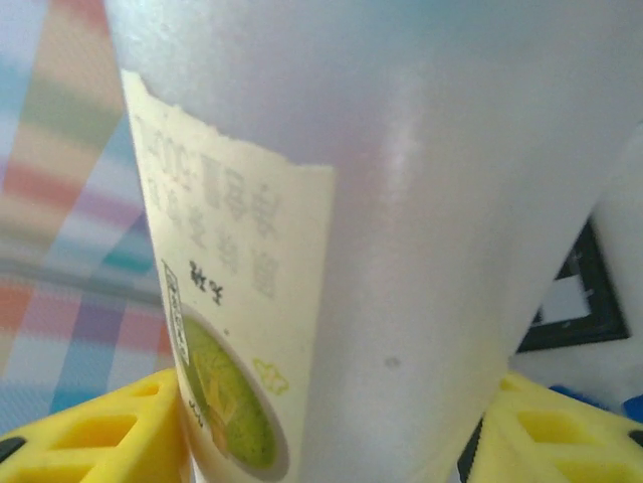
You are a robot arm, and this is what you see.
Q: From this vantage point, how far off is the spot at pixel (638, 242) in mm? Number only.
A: 394
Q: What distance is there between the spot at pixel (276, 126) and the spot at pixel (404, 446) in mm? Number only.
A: 53
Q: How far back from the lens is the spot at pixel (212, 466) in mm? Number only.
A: 73
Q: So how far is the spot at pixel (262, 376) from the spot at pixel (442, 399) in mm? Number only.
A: 29
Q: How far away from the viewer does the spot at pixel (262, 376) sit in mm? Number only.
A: 57
